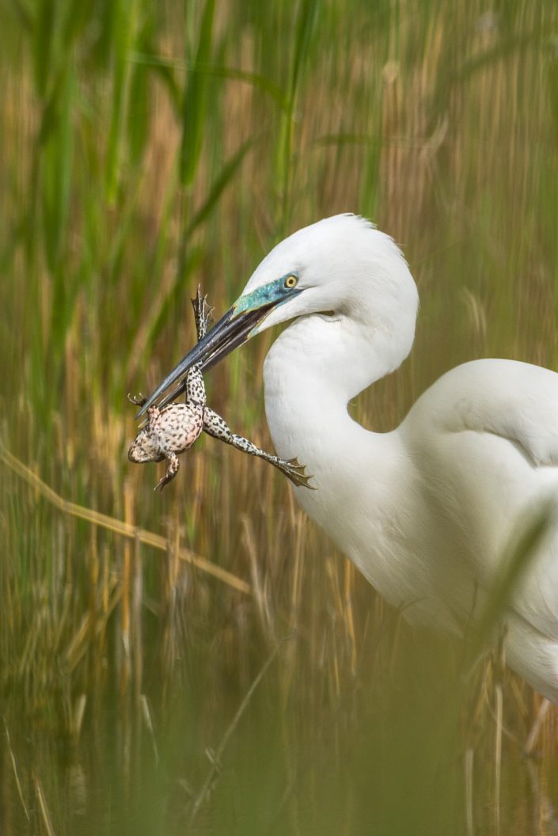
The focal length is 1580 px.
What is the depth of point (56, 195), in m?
1.334
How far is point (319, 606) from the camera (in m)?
1.538
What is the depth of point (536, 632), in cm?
134.2
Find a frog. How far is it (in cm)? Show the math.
Pixel: (195, 421)
Edge pixels: (139, 393), (312, 487)
Size in pixels = sqrt((312 - 139)^2 + (487 - 393)^2) = 197 px
Physical size ≈ 13.5 cm
Depth = focal length * physical size / size in pixels = 1580 * 13.5 / 197 = 108.3 cm
